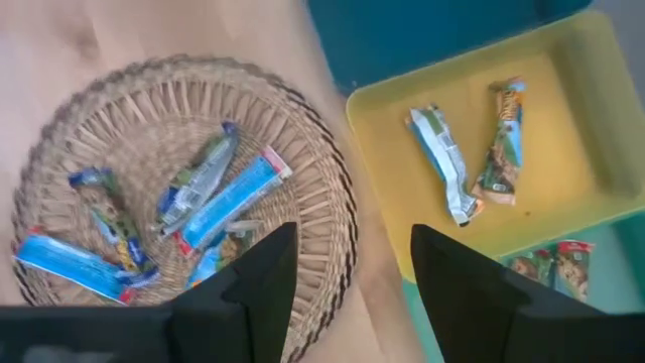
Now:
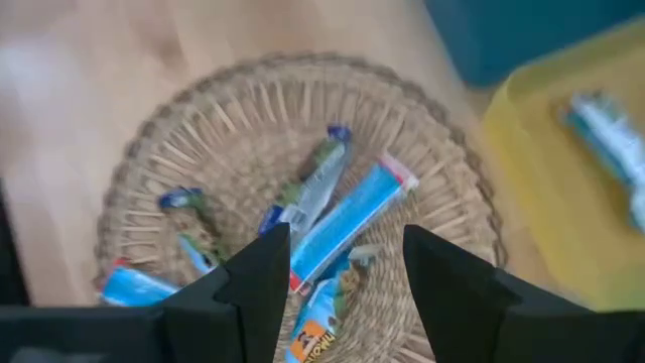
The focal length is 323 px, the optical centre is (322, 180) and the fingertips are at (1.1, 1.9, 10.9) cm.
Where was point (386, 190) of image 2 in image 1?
[264, 177]
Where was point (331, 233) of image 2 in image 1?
[217, 210]
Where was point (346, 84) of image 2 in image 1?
[241, 86]
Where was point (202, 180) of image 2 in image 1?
[113, 162]
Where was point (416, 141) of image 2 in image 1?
[295, 138]
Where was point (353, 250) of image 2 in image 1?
[229, 224]
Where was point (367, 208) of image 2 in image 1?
[247, 191]
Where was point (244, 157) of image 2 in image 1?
[151, 144]
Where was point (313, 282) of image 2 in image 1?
[203, 249]
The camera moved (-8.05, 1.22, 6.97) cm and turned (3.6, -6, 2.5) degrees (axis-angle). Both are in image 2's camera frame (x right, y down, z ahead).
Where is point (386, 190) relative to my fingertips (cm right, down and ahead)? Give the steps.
Match in image 1: (264, 177)
Lens distortion: small
With the camera's turn undone = (264, 177) rotated by (-3.6, 6, -2.5) degrees = (299, 199)
Disparity in x = 299 − 386 = -87 px
Pixels from centre = 299 − 322 = -23 px
Depth = (focal length × move right − pixels from centre × move ahead) ÷ disparity = (323 × (-8.05) − (-23) × 6.97) ÷ (-87) = (-2600.15 − (-160.31)) ÷ (-87) = -2439.84 ÷ (-87) = 28.0 cm
Right of the camera = (x − centre x) × depth ÷ focal length = (386 − 322) × 28.0 ÷ 323 = 5.5 cm
Down from the camera = (y − centre y) × depth ÷ focal length = (190 − 180) × 28.0 ÷ 323 = 0.9 cm
From the fingertips = (right, down, depth) − fingertips = (5.5, 0.9, 28.0) − (1.1, 1.9, 10.9) = (4.4, -1.0, 17.1) cm
Would the fingertips close on that exact spot? no
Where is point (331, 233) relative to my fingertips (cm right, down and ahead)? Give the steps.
Match in image 1: (217, 210)
Lens distortion: small
With the camera's turn undone = (217, 210) rotated by (-3.6, 6, -2.5) degrees = (254, 233)
Disparity in x = 254 − 331 = -77 px
Pixels from centre = 254 − 322 = -68 px
Depth = (focal length × move right − pixels from centre × move ahead) ÷ disparity = (323 × (-8.05) − (-68) × 6.97) ÷ (-77) = (-2600.15 − (-473.96)) ÷ (-77) = -2126.19 ÷ (-77) = 27.6 cm
Right of the camera = (x − centre x) × depth ÷ focal length = (331 − 322) × 27.6 ÷ 323 = 0.8 cm
Down from the camera = (y − centre y) × depth ÷ focal length = (233 − 180) × 27.6 ÷ 323 = 4.5 cm
From the fingertips = (right, down, depth) − fingertips = (0.8, 4.5, 27.6) − (1.1, 1.9, 10.9) = (-0.3, 2.6, 16.7) cm
Would the fingertips close on that exact spot? no
